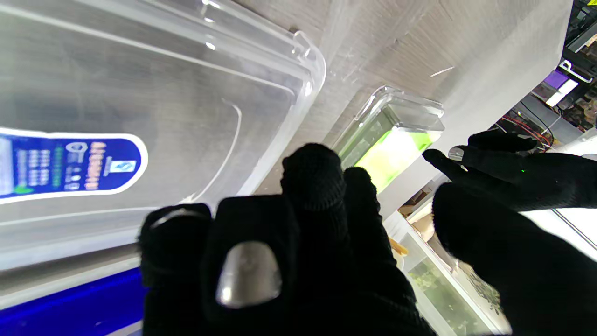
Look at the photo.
depth separation the spot at <118, 54> to the spot at <159, 153>: 3.9 cm.
farther object (the spot at <198, 68> | the spot at <455, 316>): The spot at <455, 316>.
est. distance the spot at <455, 316> to the spot at <198, 68>: 94.3 cm.
